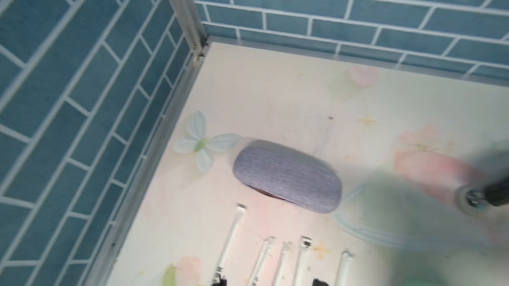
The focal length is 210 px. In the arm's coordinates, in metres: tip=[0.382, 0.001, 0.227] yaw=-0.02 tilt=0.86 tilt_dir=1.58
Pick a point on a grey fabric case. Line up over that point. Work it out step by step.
Grey fabric case: at (276, 169)
Going straight down, the gripper lands at: (273, 266)
Offset right in the image: about 0.006 m
Offset up in the image: about 0.119 m
Image right, in the arm's axes = (cos(yaw), sin(yaw)) = (cos(-0.02), sin(-0.02)) = (1.000, -0.020)
Image up, in the arm's axes = (-sin(yaw), cos(yaw)) = (0.020, 1.000)
Move = offset right * image right + offset up * image up = 0.006 * (1.000, -0.020) + 0.119 * (0.020, 1.000) = (0.008, 0.119) m
Target = tip + move = (0.382, 0.001) + (0.008, 0.119) = (0.390, 0.120) m
Length of the move = sqrt(0.008^2 + 0.119^2) = 0.119 m
Lined up before moving (within 0.02 m)? 0.119 >= 0.02, so no
